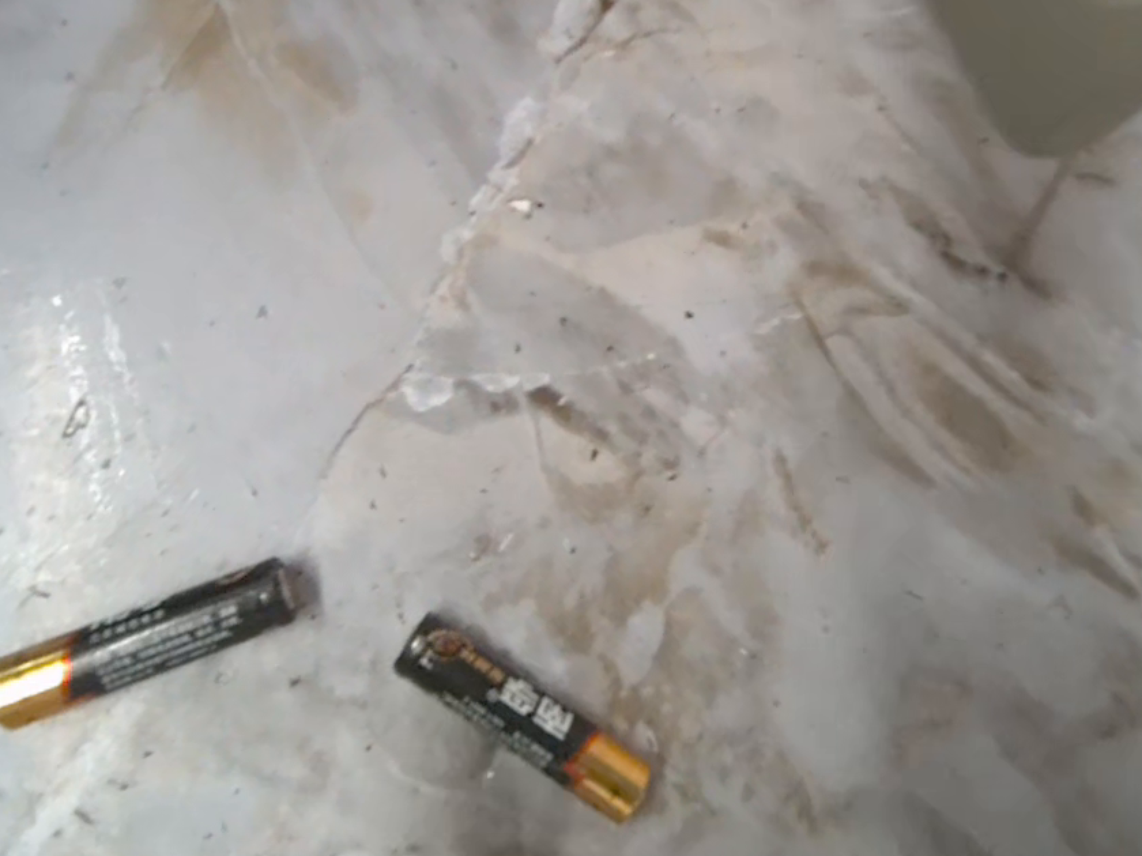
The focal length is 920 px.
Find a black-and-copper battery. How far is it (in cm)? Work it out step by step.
Pixel: (541, 728)
Opposite edges: (410, 637), (642, 800)
Size in pixels = √((642 - 410)² + (800 - 637)²) = 284 px
Actual size ≈ 4.3 cm
Distance from the camera = focal length × actual size / size in pixels = 920 × 4.3 / 284 = 13.9 cm
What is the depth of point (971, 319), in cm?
17.5
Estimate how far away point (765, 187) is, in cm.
17.3
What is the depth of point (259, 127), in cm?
16.1
